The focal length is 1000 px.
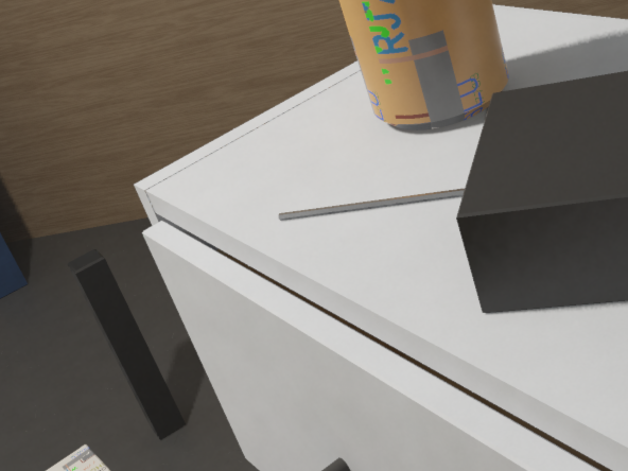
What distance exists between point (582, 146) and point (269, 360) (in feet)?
0.563

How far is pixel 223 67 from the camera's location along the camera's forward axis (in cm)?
287.3

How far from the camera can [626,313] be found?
0.298 metres

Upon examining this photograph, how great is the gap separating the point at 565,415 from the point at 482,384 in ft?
0.120

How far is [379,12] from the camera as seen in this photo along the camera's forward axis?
42.1 cm

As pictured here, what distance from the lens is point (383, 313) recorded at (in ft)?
1.109

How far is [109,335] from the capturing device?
81.02 inches

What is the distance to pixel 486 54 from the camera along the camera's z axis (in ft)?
1.431

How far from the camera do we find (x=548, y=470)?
27.4 cm

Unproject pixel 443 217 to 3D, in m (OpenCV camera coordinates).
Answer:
(0.049, -0.007, 0.380)

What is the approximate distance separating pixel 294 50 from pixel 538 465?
2592mm

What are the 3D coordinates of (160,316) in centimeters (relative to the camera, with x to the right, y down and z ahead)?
(-40.2, 21.3, 265.2)

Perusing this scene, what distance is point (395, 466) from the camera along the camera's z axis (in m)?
0.366

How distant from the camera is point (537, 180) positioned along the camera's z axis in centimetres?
30.5

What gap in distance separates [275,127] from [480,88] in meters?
0.117

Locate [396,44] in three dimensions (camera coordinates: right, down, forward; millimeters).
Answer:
(35, -82, 426)
